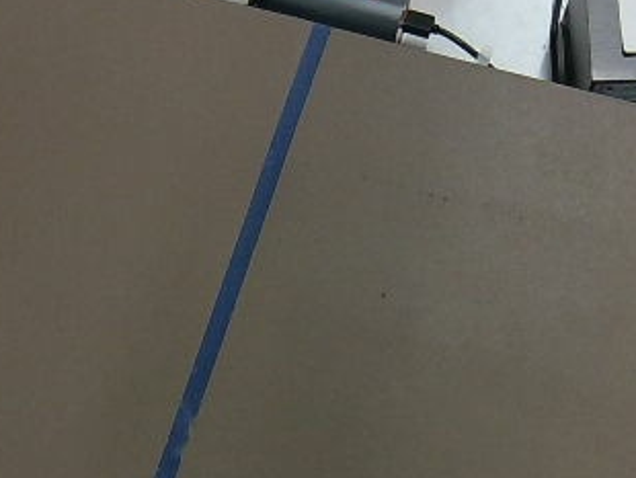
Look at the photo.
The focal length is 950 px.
In this image, the depth of the spot at pixel (3,310) is roughly 49.3 centimeters.
In camera coordinates, the spot at pixel (239,456) has a depth of 46.0 centimeters.
Measured in 3D, the distance from the spot at pixel (407,111) to the spot at pixel (3,310) is 23.4 centimeters.
From the lens, the spot at pixel (571,394) is about 45.9 centimeters away.
From the viewpoint of this photo, the spot at pixel (487,122) is 50.7 centimeters away.
